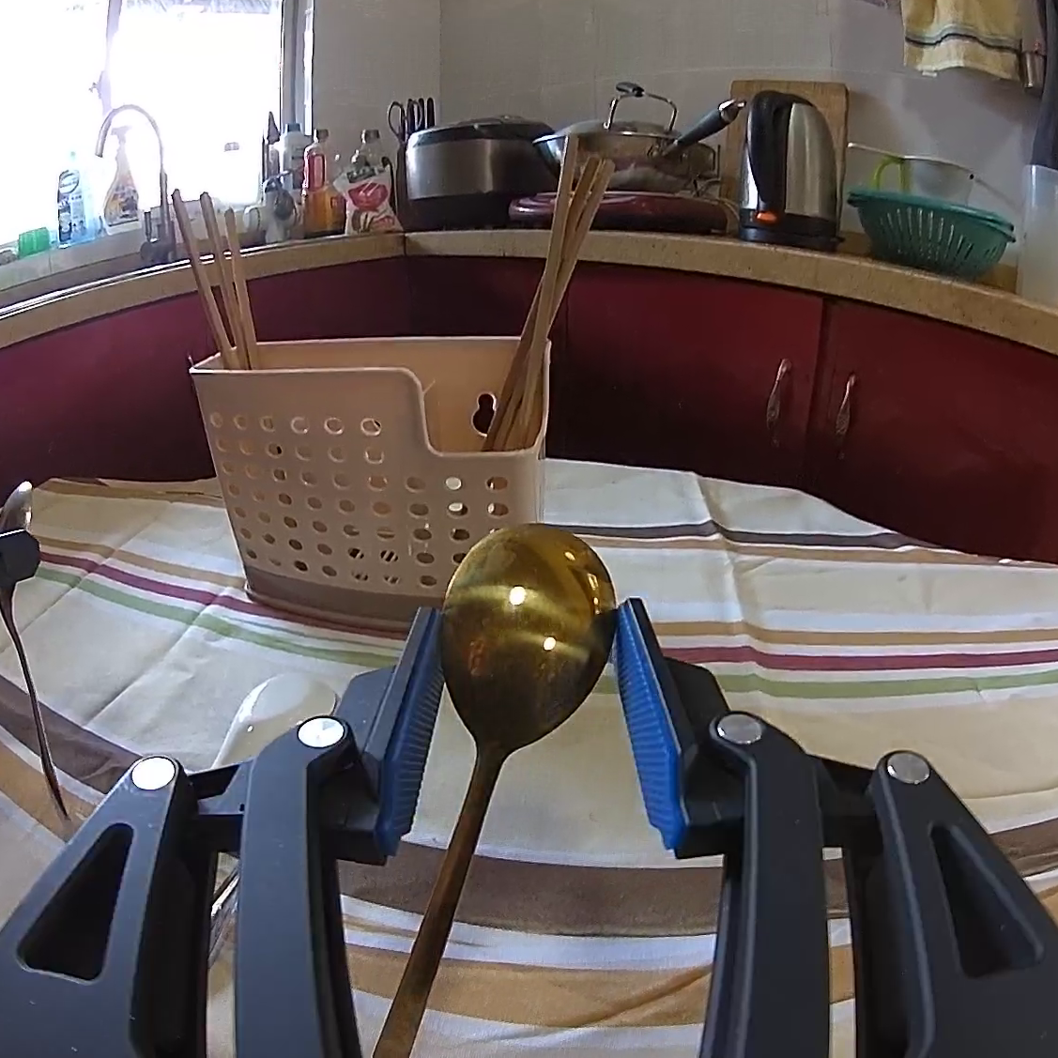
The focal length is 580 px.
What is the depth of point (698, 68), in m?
0.973
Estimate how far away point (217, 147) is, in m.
1.139
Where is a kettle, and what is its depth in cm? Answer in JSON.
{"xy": [787, 182], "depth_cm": 62.8}
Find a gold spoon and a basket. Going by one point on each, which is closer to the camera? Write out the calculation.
Gold spoon: pixel (526, 615), depth: about 11.3 cm
Basket: pixel (359, 479), depth: about 26.4 cm
Comparison: 11.3 < 26.4
Answer: gold spoon
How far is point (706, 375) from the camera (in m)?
0.647
